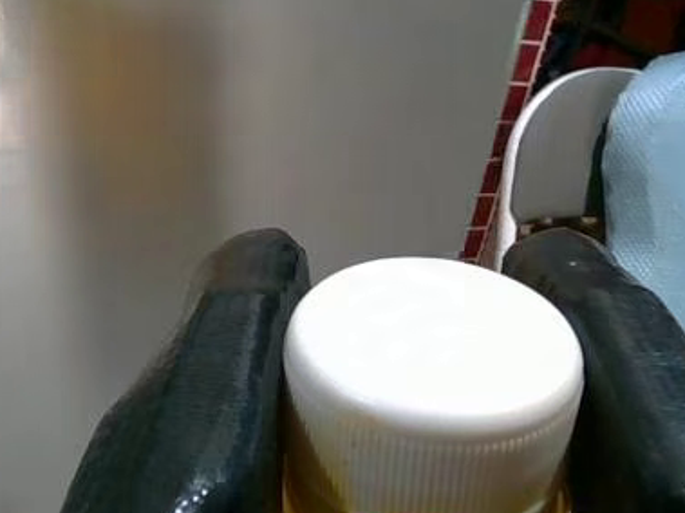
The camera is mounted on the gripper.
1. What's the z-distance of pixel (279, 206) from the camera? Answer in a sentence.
Pixel (279, 206) sits 317 millimetres from the camera.
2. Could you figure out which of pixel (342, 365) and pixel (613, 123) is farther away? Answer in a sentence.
Of pixel (342, 365) and pixel (613, 123), the more distant from the viewpoint is pixel (613, 123).
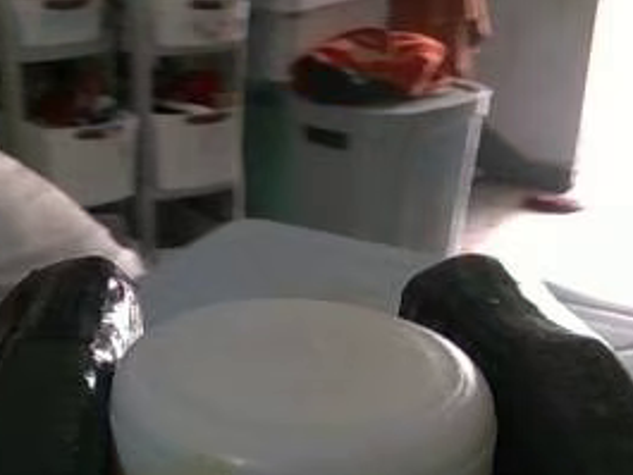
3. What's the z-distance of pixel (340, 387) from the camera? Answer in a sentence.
Pixel (340, 387) sits 70 millimetres from the camera.
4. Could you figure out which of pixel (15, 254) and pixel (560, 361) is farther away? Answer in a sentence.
Of pixel (15, 254) and pixel (560, 361), the more distant from the viewpoint is pixel (15, 254).
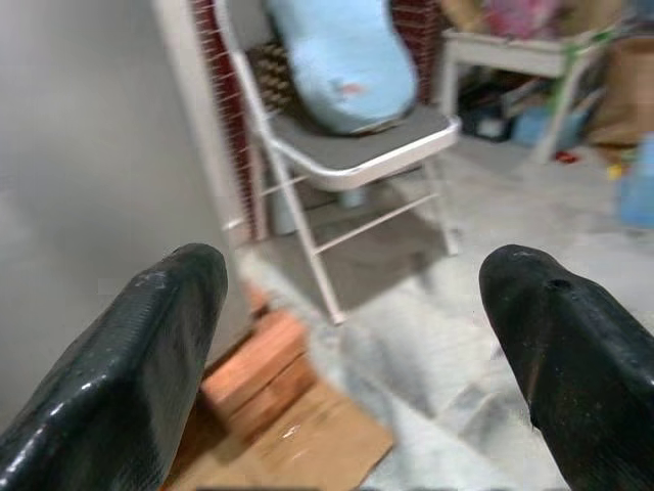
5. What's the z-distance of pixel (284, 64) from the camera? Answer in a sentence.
Pixel (284, 64) sits 1018 millimetres from the camera.
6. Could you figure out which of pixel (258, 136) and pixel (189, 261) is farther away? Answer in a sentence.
Of pixel (258, 136) and pixel (189, 261), the more distant from the viewpoint is pixel (258, 136).
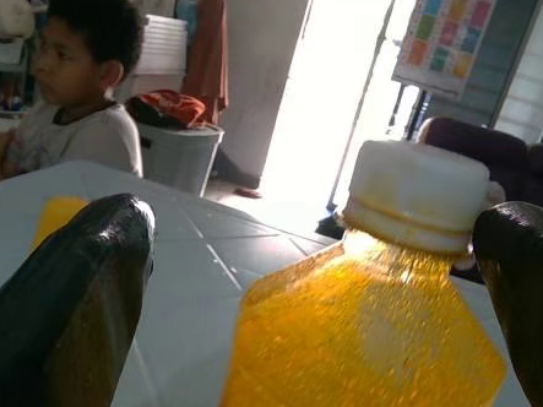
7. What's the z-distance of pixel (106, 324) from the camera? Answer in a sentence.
Pixel (106, 324) sits 72 millimetres from the camera.
